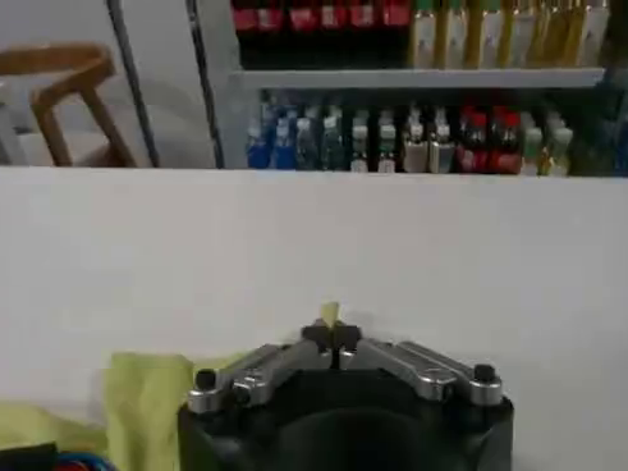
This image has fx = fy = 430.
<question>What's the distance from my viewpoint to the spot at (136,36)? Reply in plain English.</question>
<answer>In camera coordinates, the spot at (136,36) has a depth of 169.9 cm.</answer>
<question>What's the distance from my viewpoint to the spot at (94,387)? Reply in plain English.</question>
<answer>In camera coordinates, the spot at (94,387) has a depth of 21.1 cm.</answer>
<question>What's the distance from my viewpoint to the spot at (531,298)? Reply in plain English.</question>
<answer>In camera coordinates, the spot at (531,298) has a depth of 24.4 cm.</answer>
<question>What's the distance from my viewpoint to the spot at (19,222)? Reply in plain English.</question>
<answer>In camera coordinates, the spot at (19,222) has a depth of 36.0 cm.</answer>
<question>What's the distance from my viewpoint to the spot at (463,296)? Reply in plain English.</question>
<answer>In camera coordinates, the spot at (463,296) has a depth of 24.9 cm.</answer>
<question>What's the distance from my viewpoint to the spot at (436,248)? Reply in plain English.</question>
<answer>In camera coordinates, the spot at (436,248) has a depth of 29.1 cm.</answer>
